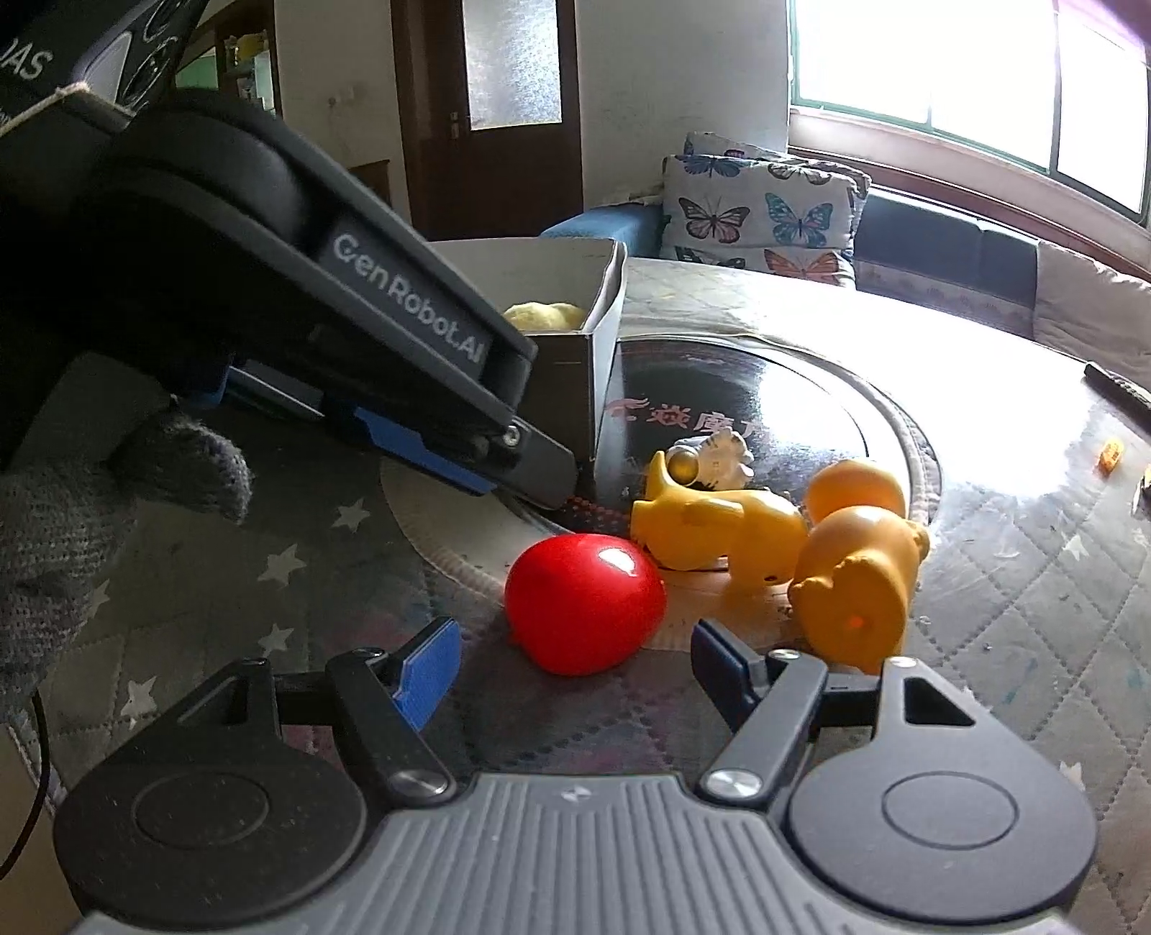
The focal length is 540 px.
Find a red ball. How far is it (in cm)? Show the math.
Position in the image: (583, 603)
Edges: (508, 626), (661, 577)
Size in the image = sqrt((661 - 508)**2 + (626 - 577)**2) = 161 px
Physical size ~ 5.6 cm
Distance from the camera = focal length * physical size / size in the image = 540 * 5.6 / 161 = 18.8 cm
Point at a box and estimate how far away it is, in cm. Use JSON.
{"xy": [601, 317], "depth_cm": 24.5}
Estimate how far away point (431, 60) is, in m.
1.775
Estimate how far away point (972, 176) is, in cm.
155.1
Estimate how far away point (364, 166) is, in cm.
193.3
